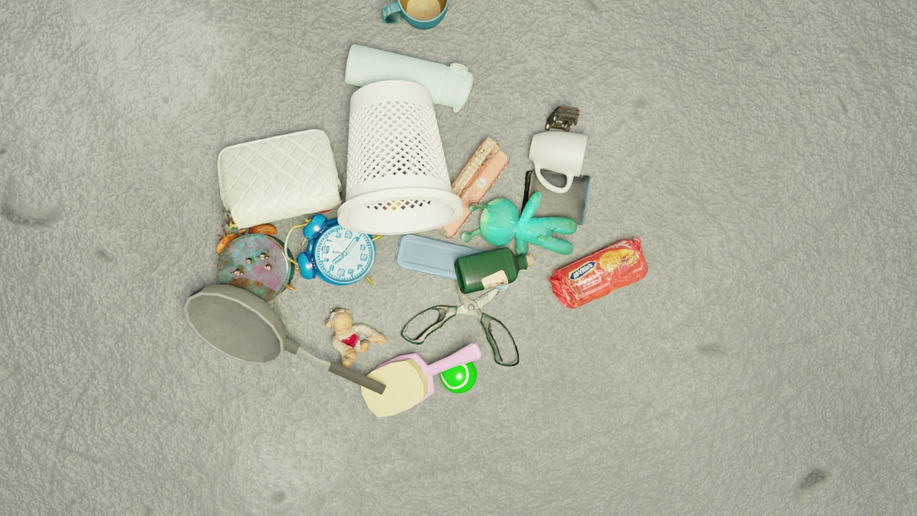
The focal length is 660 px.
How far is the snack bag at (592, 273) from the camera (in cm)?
115.4
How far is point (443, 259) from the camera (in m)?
1.143
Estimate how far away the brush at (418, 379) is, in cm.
112.8
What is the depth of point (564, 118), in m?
1.092
